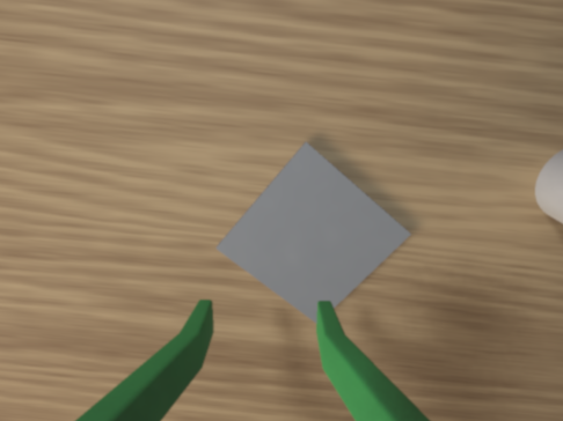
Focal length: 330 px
would 20 cm of forward travel leave the gripper short of the tile
Write 1 for yes and 0 for no. 0
Give the horizontal offset in the image from the fingertips to the tile. 2.8 cm right
Is the surface at 536,230 within a radius of 40 cm around the gripper fingertips? Write 1 for yes and 0 for no. 1
